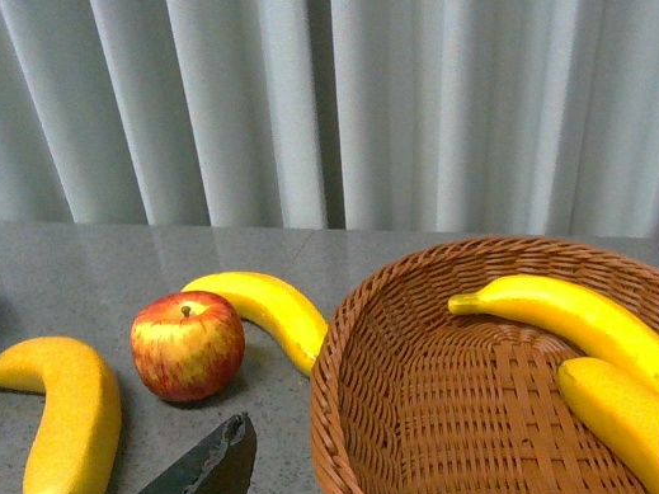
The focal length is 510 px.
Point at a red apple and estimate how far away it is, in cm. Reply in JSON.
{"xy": [187, 337], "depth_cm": 32.3}
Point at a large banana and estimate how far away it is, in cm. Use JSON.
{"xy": [74, 450], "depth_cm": 26.7}
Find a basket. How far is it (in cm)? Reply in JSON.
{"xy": [462, 479], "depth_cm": 27.5}
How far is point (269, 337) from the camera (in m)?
0.419
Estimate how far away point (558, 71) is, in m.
0.541
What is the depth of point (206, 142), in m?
0.598
